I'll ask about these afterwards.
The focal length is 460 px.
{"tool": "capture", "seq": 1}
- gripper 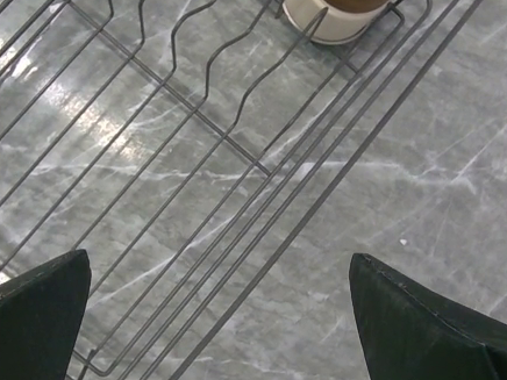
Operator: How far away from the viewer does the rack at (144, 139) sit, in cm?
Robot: 35.8 cm.
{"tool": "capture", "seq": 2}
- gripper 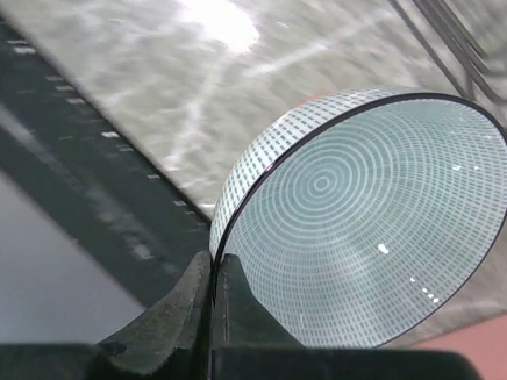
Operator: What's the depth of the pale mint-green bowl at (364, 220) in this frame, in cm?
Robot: 18.8 cm.
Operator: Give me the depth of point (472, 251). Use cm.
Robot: 17.7 cm.
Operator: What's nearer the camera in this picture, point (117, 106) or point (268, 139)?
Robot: Point (268, 139).
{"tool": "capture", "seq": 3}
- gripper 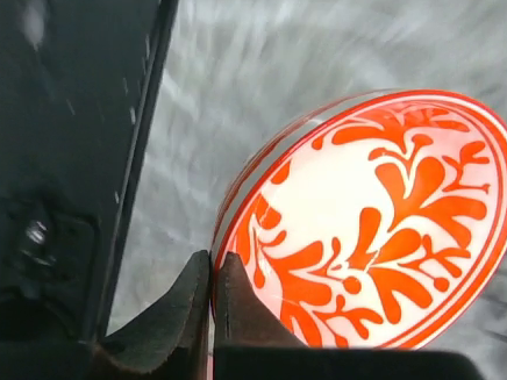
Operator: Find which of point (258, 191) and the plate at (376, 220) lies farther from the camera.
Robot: The plate at (376, 220).
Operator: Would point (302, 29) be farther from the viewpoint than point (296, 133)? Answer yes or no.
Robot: Yes.
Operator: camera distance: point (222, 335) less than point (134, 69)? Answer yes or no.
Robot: Yes.
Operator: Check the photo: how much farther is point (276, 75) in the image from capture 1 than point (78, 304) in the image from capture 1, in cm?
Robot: 24.3 cm.
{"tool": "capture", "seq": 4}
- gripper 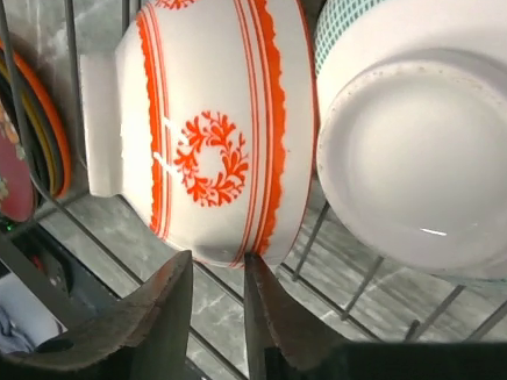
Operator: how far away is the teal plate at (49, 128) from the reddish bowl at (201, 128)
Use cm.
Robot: 25.4 cm.
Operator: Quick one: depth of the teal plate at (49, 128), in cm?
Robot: 33.9 cm.
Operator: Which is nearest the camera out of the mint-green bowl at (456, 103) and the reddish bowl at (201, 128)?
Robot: The mint-green bowl.
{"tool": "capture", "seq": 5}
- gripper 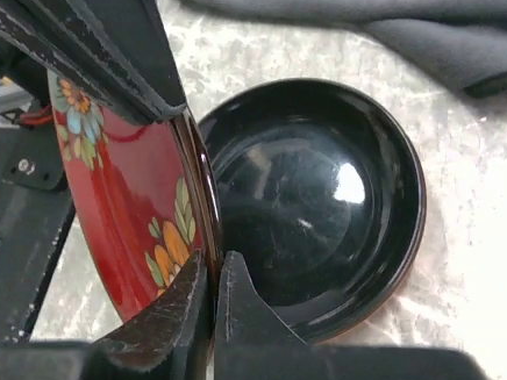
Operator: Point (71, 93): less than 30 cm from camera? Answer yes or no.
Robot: Yes.
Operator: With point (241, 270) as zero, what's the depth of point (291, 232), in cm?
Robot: 12.9 cm.
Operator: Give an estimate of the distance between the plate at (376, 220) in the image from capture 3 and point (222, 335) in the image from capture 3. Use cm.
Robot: 10.3 cm.
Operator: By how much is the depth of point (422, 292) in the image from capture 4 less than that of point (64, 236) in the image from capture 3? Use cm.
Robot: 8.6 cm.
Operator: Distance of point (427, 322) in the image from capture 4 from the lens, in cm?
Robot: 22.2 cm.
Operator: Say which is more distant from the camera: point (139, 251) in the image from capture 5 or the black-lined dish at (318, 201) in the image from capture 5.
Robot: The black-lined dish at (318, 201) in the image from capture 5.
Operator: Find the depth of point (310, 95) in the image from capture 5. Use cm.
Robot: 25.8 cm.
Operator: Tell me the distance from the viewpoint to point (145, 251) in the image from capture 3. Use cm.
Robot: 32.2 cm.
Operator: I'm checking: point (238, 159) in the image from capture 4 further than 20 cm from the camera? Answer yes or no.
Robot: No.
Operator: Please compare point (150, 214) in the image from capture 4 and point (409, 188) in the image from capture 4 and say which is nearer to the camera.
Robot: Point (409, 188) in the image from capture 4.
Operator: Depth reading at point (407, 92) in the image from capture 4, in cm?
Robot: 9.5 cm.
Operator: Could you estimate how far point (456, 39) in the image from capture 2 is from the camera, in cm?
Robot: 28.2 cm.
